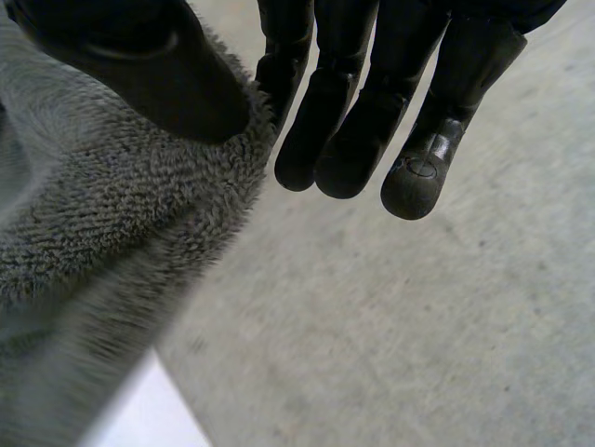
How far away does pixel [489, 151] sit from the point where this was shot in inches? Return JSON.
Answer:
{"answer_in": 27.0}
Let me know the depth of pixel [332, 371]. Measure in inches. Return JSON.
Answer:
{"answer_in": 25.0}
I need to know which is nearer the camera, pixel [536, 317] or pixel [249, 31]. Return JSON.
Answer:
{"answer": "pixel [536, 317]"}
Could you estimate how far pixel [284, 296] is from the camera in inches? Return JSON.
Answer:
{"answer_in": 26.2}
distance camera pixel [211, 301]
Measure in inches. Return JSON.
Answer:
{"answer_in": 26.5}
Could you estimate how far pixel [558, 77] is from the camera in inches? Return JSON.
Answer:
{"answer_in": 27.6}
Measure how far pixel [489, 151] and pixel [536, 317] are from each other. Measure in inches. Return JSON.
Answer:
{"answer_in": 12.1}
